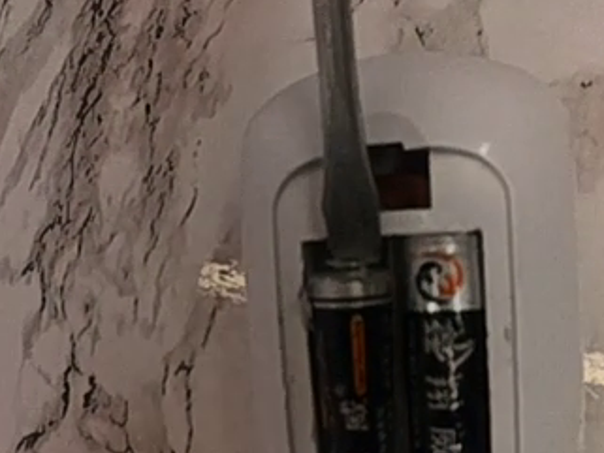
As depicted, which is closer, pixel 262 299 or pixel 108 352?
pixel 262 299

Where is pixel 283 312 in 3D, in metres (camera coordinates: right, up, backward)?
(-0.002, -0.011, -0.079)

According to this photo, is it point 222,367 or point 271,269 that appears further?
point 222,367

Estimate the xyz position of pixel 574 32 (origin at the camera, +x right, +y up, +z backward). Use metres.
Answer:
(0.050, 0.038, -0.110)

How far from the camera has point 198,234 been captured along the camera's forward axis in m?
0.125

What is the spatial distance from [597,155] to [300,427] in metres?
0.070

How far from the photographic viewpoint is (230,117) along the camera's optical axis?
0.129m

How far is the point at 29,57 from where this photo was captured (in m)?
0.155

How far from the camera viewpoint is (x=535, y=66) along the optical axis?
0.363 feet

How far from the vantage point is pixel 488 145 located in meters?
0.072

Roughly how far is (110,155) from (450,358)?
0.095 metres

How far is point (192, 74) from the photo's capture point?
13.5 cm

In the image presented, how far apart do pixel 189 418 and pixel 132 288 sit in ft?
0.095

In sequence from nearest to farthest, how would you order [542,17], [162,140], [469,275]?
1. [469,275]
2. [542,17]
3. [162,140]

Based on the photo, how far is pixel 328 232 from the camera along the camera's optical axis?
7.5 cm

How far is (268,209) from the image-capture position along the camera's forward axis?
8.0cm

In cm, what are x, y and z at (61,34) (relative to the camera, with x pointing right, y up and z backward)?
(-6.3, 5.0, -15.3)

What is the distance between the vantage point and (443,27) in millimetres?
119

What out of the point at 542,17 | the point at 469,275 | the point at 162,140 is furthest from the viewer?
the point at 162,140

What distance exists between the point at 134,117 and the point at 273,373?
80 mm

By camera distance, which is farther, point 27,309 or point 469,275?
point 27,309

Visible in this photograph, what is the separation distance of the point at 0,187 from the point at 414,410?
0.121 m

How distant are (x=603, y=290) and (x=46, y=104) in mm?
131
